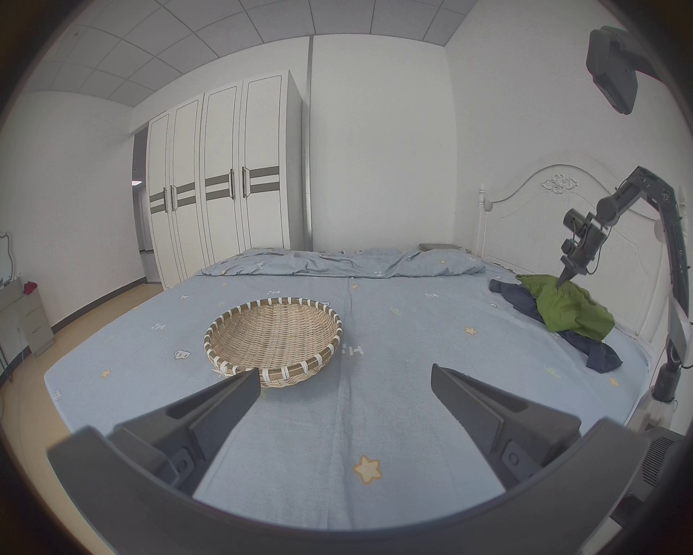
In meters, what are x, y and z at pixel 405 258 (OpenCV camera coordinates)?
(0.317, -0.101, 0.973)

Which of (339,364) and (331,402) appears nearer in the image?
(331,402)

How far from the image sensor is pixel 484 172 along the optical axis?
3.859 ft

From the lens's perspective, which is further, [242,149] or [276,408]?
[242,149]

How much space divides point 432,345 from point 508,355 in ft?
0.635

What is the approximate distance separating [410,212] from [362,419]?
190.5 cm

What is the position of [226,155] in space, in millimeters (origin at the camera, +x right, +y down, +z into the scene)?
(-947, -966, 1162)

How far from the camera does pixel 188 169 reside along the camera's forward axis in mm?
1172

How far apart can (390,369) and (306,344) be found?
198 millimetres

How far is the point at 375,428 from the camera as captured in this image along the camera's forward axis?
228 millimetres

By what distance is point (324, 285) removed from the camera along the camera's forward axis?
2.531 ft

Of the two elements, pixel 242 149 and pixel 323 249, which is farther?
pixel 323 249

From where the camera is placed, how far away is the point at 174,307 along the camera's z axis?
0.557 meters

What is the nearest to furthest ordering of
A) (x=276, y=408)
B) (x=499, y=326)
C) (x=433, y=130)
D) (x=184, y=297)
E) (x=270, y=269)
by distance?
(x=276, y=408)
(x=499, y=326)
(x=184, y=297)
(x=270, y=269)
(x=433, y=130)

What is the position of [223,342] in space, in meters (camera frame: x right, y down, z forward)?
(-0.265, 0.140, 0.349)

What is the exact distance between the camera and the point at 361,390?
298 mm

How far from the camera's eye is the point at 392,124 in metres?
1.528

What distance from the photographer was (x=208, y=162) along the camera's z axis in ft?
3.833

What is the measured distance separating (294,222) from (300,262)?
722 millimetres

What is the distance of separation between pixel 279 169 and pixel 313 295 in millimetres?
1075

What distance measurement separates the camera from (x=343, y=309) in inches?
22.81

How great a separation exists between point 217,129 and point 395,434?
201.1 centimetres

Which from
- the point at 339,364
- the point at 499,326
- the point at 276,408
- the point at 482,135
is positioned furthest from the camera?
the point at 482,135
